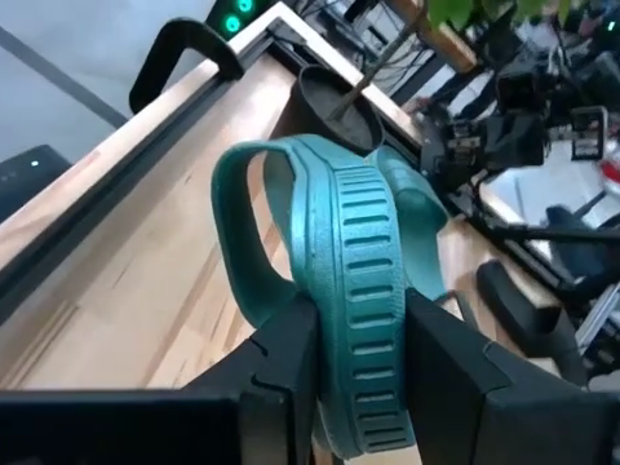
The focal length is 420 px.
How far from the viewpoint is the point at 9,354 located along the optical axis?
0.841 feet

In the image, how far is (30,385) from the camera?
0.254m

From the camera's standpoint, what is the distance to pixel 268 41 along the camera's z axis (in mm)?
621

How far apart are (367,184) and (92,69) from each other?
184.9 cm

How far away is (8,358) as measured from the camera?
10.05 inches

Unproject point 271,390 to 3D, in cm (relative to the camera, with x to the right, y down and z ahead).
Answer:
(-0.5, 2.1, 5.7)

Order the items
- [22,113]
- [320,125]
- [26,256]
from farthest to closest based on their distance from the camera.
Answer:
[22,113], [320,125], [26,256]

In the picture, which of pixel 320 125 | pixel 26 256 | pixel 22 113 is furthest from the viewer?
pixel 22 113

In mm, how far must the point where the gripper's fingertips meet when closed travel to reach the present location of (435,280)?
447

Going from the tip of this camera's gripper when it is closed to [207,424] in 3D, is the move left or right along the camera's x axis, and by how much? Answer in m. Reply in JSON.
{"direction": "left", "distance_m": 0.023}

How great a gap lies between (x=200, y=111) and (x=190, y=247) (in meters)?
0.175

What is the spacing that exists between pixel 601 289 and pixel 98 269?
0.829 metres

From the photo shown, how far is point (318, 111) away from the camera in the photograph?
45.4cm

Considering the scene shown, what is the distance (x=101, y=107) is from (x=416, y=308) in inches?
68.11

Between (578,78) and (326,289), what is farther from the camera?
(578,78)

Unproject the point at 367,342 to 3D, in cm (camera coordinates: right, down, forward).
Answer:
(1.2, 2.4, 8.9)

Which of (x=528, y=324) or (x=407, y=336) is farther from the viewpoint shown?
(x=528, y=324)

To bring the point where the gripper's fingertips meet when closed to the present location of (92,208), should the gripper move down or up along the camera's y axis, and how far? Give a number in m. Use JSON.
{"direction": "up", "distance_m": 0.039}

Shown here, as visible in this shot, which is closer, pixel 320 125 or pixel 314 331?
pixel 314 331

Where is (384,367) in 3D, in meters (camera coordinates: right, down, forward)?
(0.016, 0.029, 0.089)

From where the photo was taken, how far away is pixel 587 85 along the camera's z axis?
46.9 centimetres

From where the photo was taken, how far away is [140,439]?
0.117 ft

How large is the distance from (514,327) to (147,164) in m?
0.541

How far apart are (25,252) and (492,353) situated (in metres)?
0.305

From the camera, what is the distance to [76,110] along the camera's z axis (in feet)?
4.880

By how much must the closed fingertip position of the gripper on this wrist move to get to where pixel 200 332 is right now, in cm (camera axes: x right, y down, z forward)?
(-10.1, 6.0, 22.7)

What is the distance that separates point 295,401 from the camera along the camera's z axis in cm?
6.2
